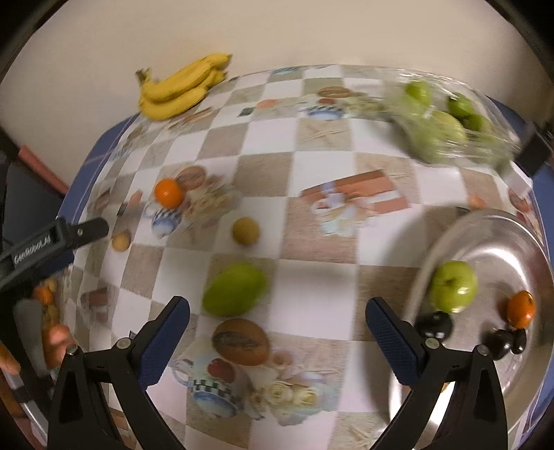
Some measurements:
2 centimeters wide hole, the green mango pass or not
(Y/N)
N

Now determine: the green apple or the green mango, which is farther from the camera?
Between the green apple and the green mango, the one lying at greater depth is the green mango.

